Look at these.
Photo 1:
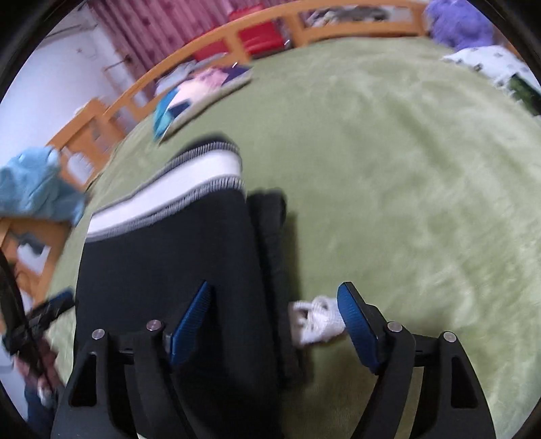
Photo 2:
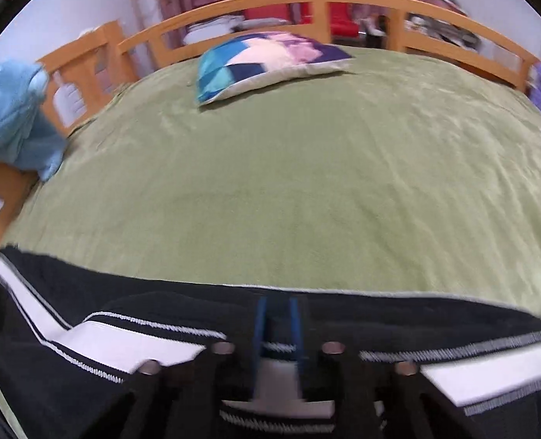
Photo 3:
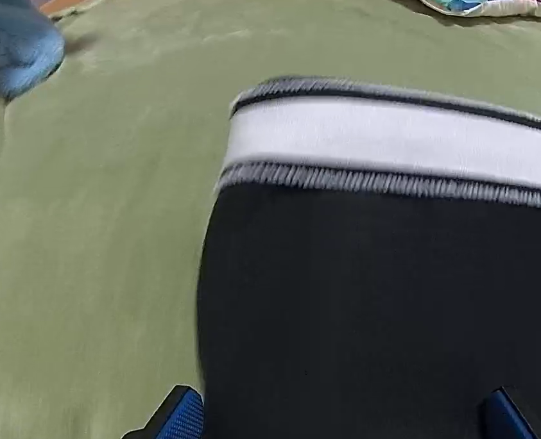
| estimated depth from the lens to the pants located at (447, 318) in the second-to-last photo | 11.7 cm |
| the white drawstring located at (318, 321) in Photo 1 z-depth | 11.4 cm |
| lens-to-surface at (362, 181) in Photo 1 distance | 18.6 cm |
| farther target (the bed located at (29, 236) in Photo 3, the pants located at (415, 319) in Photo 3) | the bed |
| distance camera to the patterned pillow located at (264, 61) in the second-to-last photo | 41.9 cm |
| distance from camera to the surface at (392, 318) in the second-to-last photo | 13.3 cm |
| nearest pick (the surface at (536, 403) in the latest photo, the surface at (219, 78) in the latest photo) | the surface at (536, 403) in the latest photo |
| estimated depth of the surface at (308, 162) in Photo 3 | 14.8 cm |
